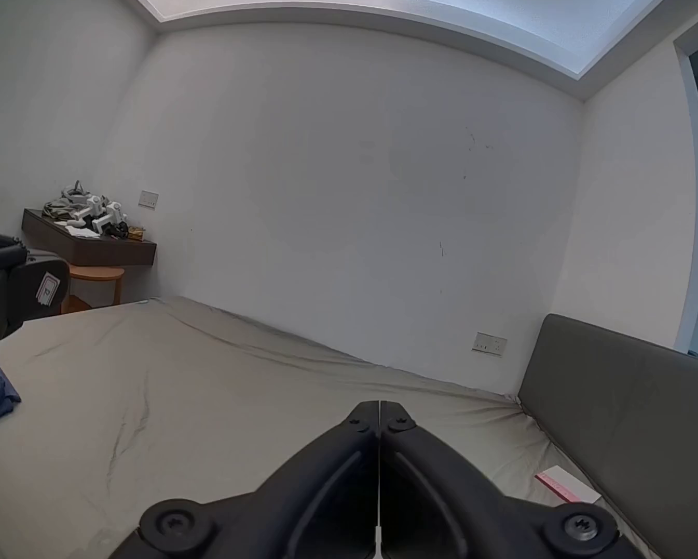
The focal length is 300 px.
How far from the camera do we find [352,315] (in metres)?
1.465

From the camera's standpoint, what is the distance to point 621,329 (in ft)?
2.531

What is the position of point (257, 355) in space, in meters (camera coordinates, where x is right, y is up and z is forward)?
(-0.385, -0.310, 1.168)

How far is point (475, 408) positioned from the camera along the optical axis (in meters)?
1.143

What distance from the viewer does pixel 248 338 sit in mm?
1301

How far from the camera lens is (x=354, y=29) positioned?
54.40 inches

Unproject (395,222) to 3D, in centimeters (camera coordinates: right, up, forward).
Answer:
(22.7, 28.0, 141.7)

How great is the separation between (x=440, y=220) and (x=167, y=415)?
4.460ft

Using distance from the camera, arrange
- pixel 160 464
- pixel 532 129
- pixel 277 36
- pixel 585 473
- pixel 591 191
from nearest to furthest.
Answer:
pixel 160 464, pixel 585 473, pixel 591 191, pixel 532 129, pixel 277 36

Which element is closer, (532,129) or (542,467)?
(542,467)

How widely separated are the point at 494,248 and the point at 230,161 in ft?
4.951

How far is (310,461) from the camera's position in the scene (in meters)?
0.071

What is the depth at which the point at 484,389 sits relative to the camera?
1.388 metres

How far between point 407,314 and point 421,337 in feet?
0.464

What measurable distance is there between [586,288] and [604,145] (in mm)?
783

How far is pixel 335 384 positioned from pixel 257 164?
1.190 metres

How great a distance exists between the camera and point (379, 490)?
87 millimetres

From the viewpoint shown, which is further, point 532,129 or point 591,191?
point 532,129

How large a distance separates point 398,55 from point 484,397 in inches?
75.92

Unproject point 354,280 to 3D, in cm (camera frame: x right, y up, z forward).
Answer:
(2.5, -0.4, 145.6)

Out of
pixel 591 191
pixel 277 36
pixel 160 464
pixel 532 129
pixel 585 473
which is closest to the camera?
pixel 160 464

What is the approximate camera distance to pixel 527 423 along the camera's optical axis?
105.2 cm
